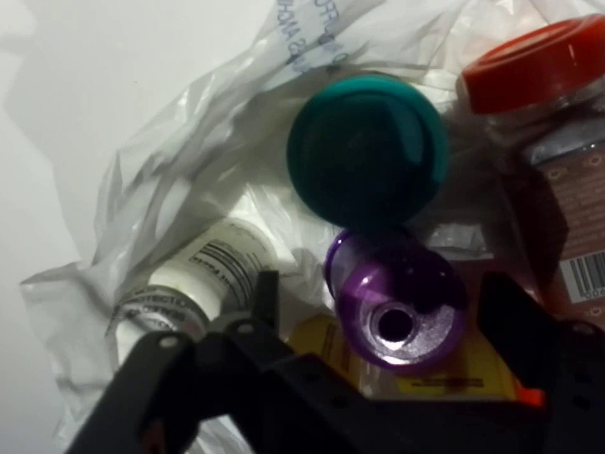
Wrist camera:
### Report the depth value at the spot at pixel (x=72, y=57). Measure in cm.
It's about 21.6 cm away.

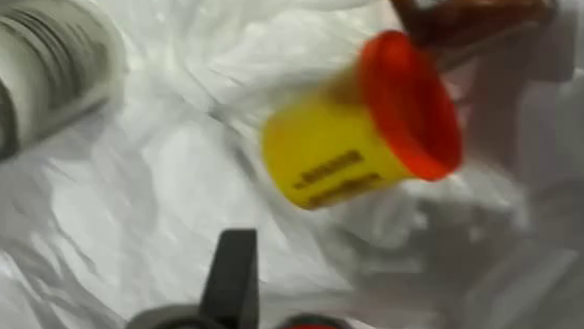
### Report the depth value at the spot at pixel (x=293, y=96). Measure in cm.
It's about 28.2 cm away.

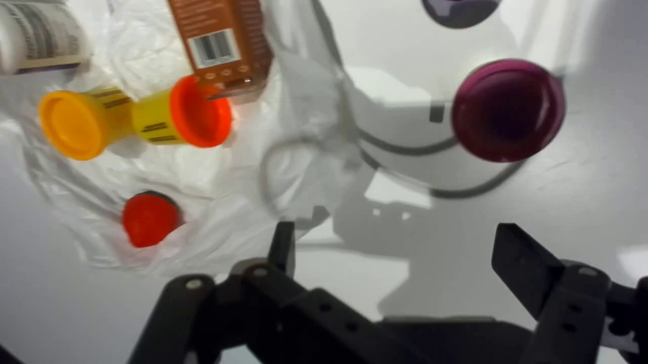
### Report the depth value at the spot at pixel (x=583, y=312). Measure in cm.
It's about 9.0 cm away.

